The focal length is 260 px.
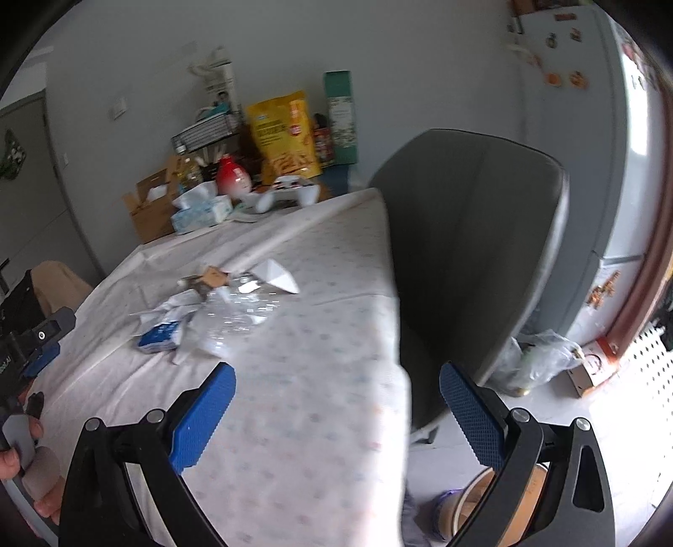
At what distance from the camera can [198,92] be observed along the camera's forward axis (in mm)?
707

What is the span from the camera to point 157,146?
2.751 ft

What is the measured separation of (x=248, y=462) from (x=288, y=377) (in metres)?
0.089

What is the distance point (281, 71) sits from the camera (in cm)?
68.6

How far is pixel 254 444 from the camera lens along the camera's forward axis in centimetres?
17.7

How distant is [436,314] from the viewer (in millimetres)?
517

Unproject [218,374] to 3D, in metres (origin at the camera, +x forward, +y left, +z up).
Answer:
(0.095, 0.049, -0.036)

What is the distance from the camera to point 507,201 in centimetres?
30.0

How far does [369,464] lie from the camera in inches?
6.21

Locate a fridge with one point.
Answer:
[589,126]

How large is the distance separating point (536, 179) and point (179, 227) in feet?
2.392

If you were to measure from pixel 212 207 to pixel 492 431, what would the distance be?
62.1cm

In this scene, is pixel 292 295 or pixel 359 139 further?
pixel 359 139

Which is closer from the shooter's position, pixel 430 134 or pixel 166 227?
pixel 430 134

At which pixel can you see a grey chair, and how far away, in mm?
[475,236], 378 mm

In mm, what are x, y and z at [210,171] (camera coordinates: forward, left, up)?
(772, 450, 414)

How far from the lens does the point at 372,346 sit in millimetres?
242

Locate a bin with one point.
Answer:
(472, 502)

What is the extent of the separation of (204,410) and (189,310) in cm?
24.3

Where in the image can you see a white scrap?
(280, 274)

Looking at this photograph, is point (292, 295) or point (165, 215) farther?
point (165, 215)
